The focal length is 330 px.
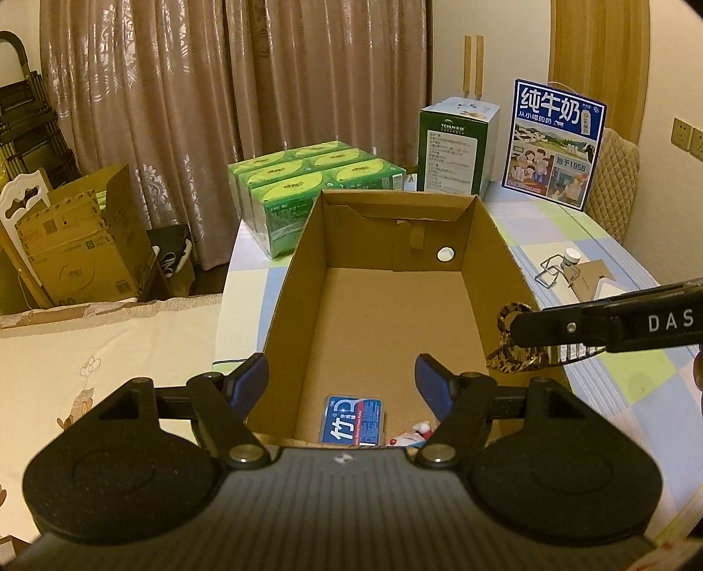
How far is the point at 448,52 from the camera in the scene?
3.416 ft

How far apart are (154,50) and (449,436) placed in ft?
5.411

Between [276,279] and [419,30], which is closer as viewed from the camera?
[276,279]

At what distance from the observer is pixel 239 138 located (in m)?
1.340

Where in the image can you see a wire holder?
[551,273]

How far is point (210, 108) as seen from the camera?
4.115 ft

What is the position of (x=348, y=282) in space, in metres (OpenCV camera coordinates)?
(0.006, 0.005, 0.467)

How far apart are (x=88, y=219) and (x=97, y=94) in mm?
860

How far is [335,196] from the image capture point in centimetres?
42.2

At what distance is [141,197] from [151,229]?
0.178m

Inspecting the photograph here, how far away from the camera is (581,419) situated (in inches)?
2.45

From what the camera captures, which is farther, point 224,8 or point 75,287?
point 224,8

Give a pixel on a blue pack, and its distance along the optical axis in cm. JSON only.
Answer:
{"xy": [351, 419], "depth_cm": 27.1}

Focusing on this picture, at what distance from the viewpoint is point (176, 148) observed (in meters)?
1.320

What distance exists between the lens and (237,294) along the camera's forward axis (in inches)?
18.04

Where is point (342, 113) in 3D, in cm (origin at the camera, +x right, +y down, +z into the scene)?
(-0.6, -74.8, 134.8)

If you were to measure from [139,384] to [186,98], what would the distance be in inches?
59.52

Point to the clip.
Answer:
(518,351)

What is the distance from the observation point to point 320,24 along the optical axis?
1.084m

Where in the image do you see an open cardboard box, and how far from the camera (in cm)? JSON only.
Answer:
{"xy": [497, 246], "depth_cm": 33.0}

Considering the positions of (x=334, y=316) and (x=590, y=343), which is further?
(x=334, y=316)

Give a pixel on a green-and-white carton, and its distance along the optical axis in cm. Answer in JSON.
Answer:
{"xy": [454, 144], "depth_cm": 52.5}

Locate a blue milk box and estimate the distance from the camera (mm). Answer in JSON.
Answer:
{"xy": [556, 141], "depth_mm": 593}
